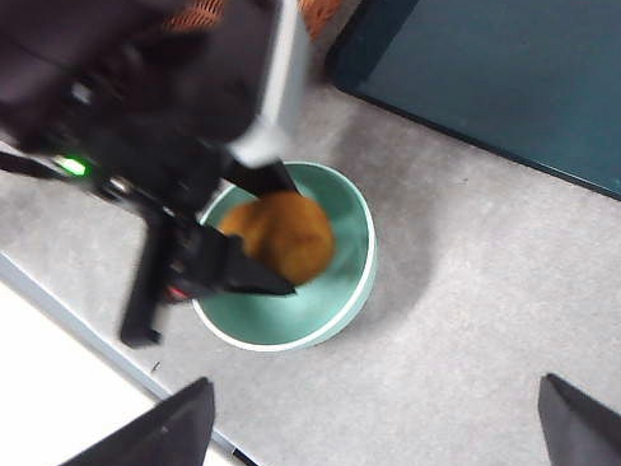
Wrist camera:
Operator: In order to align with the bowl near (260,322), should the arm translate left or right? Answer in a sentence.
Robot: In the photo, the bowl near (260,322) is found to the left of the gripper.
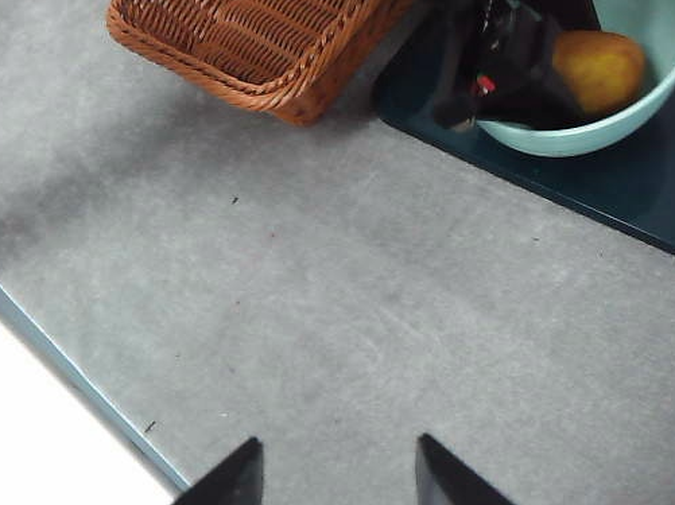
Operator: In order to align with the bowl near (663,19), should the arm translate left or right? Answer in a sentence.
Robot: In the photo, the bowl near (663,19) is found to the right of the gripper.
